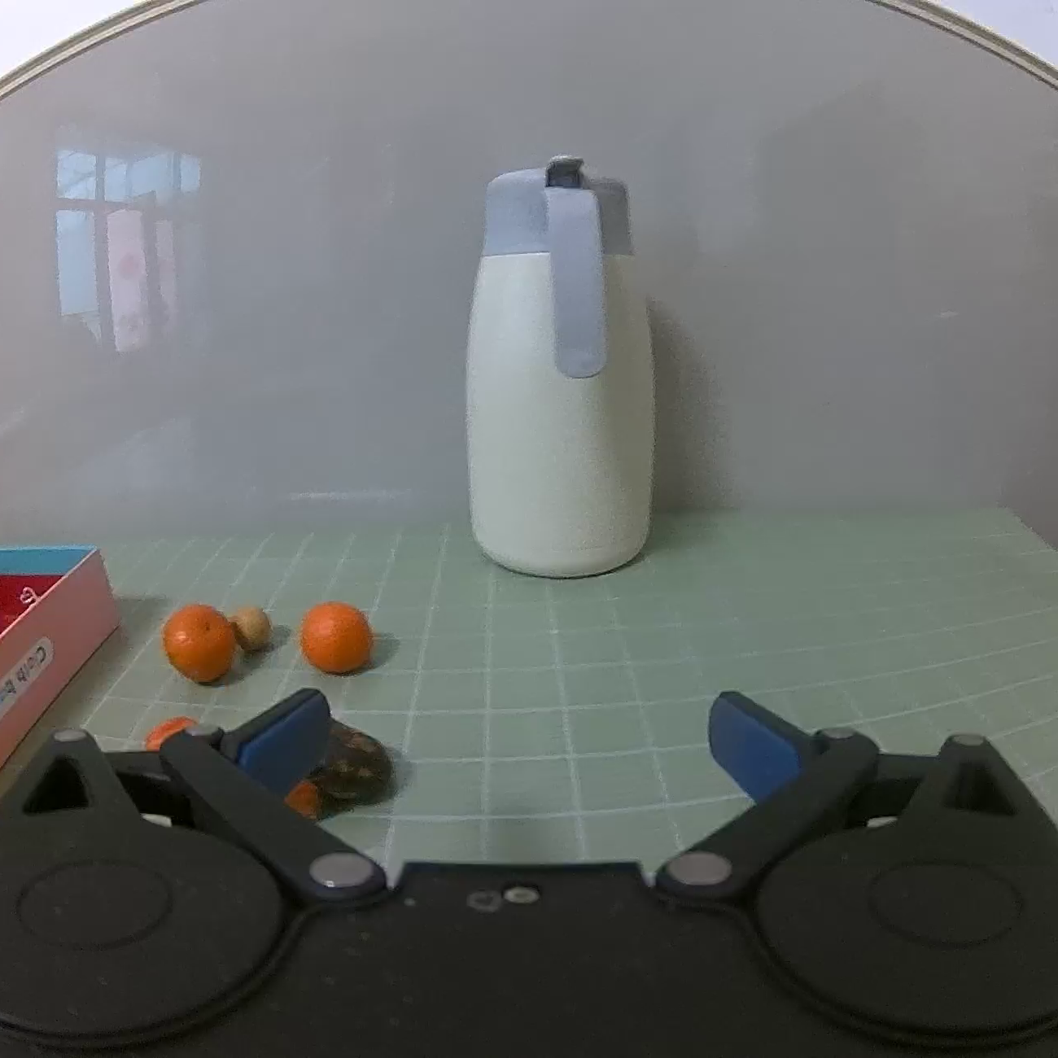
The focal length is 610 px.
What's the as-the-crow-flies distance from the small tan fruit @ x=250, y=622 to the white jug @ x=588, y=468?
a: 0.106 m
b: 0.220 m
b

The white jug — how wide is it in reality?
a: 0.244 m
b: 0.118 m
b

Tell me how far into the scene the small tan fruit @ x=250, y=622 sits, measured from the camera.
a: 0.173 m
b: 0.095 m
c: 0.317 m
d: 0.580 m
c

